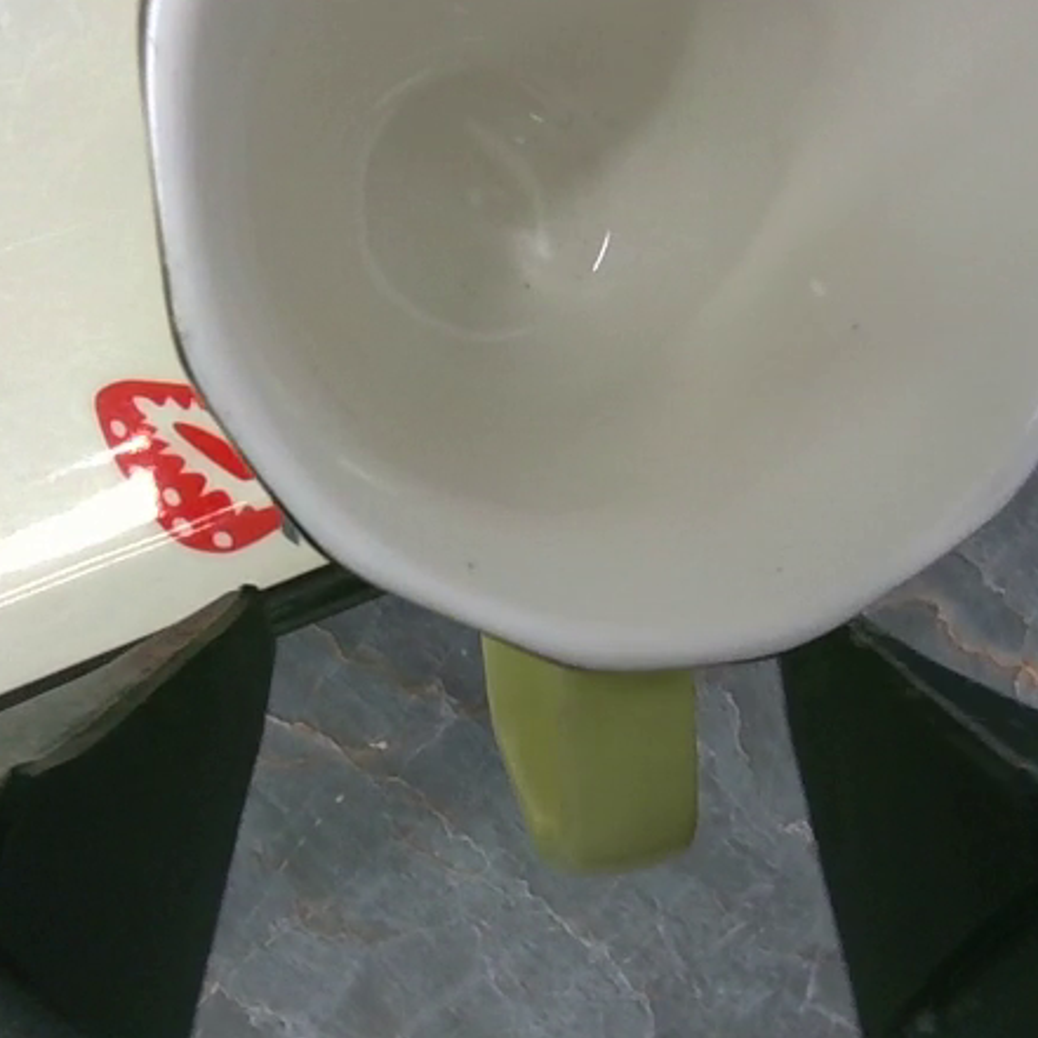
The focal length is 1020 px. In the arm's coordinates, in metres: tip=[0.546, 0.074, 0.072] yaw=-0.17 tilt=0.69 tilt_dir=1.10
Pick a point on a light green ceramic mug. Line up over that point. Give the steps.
Light green ceramic mug: pixel (646, 198)
Where the gripper would land: (523, 609)
Gap right in the image ≈ 0.025 m
Gap up in the image ≈ 0.060 m
Image right, in the arm's axes = (cos(yaw), sin(yaw)) = (cos(-0.17), sin(-0.17)) = (0.986, -0.169)
Image up, in the arm's axes = (-sin(yaw), cos(yaw)) = (0.169, 0.986)
Move = gap right * image right + gap up * image up = 0.025 * (0.986, -0.169) + 0.060 * (0.169, 0.986) = (0.035, 0.055) m
New position = tip + move = (0.546, 0.074) + (0.035, 0.055) = (0.581, 0.129) m
Length of the move = sqrt(0.035^2 + 0.055^2) = 0.065 m
Lined up before moving (within 0.02 m)? 0.065 >= 0.02, so no
